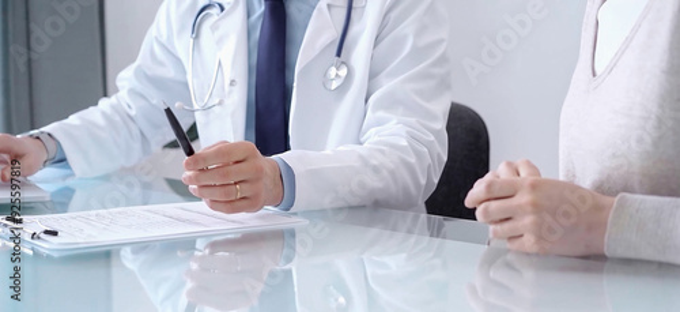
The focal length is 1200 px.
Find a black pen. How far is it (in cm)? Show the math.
Pixel: (178, 132)
Edge pixels: (163, 101), (191, 156)
Size in pixels = sqrt((191 - 163)**2 + (156 - 101)**2) = 62 px
True size ~ 6.0 cm
Distance from the camera = focal length * true size / size in pixels = 1200 * 6.0 / 62 = 116.1 cm
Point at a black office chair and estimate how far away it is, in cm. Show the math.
Pixel: (461, 164)
Edge pixels: (449, 215), (472, 111)
Size in pixels = sqrt((472 - 449)**2 + (215 - 111)**2) = 107 px
True size ~ 15.1 cm
Distance from the camera = focal length * true size / size in pixels = 1200 * 15.1 / 107 = 169.3 cm
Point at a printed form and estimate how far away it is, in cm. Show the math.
Pixel: (148, 224)
Edge pixels: (23, 226), (306, 221)
Size in pixels = sqrt((306 - 23)**2 + (226 - 221)**2) = 283 px
True size ~ 27.5 cm
Distance from the camera = focal length * true size / size in pixels = 1200 * 27.5 / 283 = 116.6 cm
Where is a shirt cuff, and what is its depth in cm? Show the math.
Pixel: (286, 184)
Edge pixels: (283, 160), (289, 210)
Size in pixels = sqrt((289 - 283)**2 + (210 - 160)**2) = 50 px
True size ~ 5.5 cm
Distance from the camera = focal length * true size / size in pixels = 1200 * 5.5 / 50 = 132.0 cm
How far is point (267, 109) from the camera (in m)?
1.597
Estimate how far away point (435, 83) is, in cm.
153.5
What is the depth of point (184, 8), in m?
1.778
